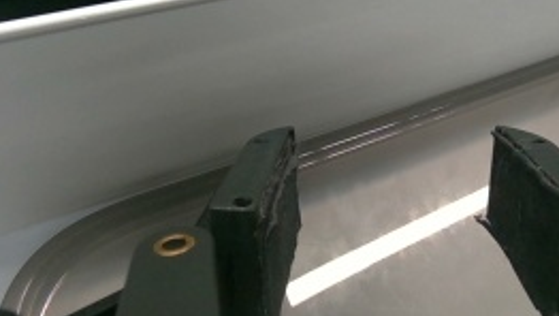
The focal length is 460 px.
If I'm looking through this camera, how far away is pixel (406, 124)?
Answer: 17.2 cm
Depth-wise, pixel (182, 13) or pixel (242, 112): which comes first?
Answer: Pixel (182, 13)
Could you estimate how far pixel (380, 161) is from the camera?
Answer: 16.5 cm
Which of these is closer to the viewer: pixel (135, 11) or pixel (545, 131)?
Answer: Pixel (135, 11)
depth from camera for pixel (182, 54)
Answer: 11.0 cm
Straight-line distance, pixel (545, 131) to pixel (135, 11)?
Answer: 15.7 cm
